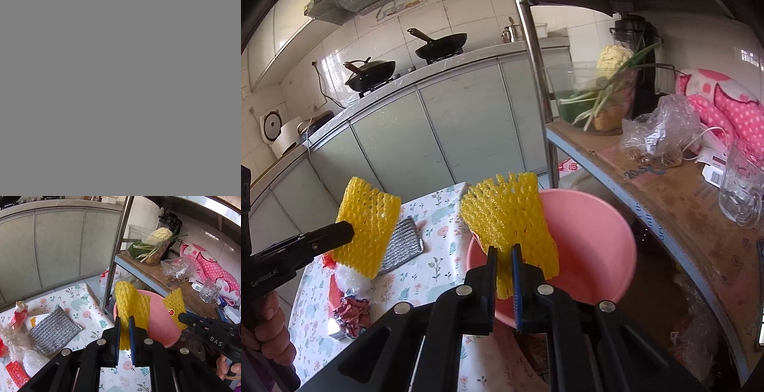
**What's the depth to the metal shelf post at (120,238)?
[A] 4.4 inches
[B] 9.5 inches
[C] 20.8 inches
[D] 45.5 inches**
[C] 20.8 inches

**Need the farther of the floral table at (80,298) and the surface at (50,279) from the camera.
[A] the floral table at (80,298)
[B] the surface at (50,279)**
[B] the surface at (50,279)

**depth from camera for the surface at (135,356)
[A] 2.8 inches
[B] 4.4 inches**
[A] 2.8 inches

